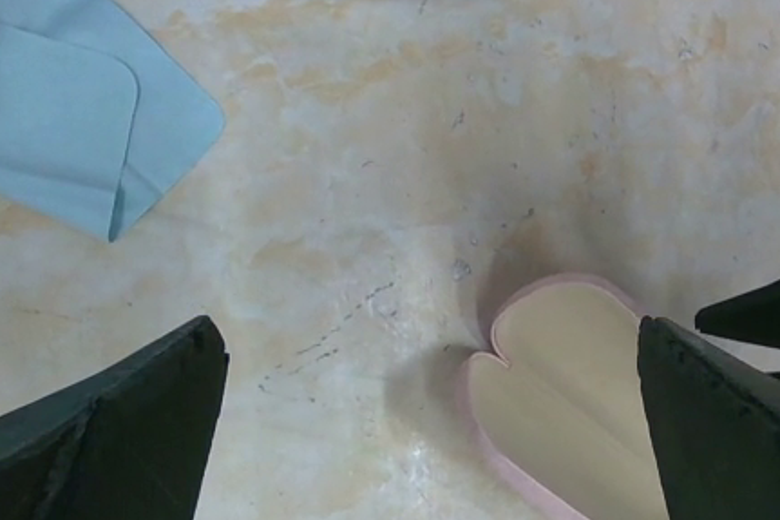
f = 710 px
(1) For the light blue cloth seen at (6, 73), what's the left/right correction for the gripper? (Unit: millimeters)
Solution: That's 143 millimeters left.
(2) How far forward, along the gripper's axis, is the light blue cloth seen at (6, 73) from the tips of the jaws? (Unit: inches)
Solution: Close to 4.4 inches.
